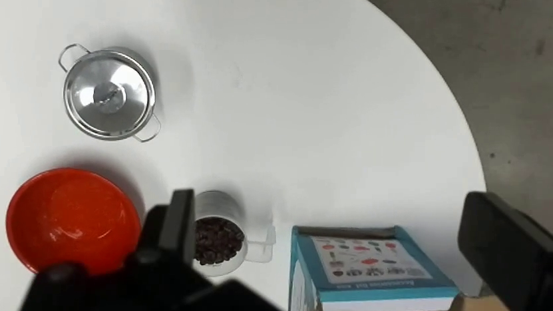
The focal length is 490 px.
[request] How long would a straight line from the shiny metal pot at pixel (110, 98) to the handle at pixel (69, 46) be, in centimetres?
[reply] 10 centimeters
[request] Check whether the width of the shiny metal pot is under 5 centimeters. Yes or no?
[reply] No
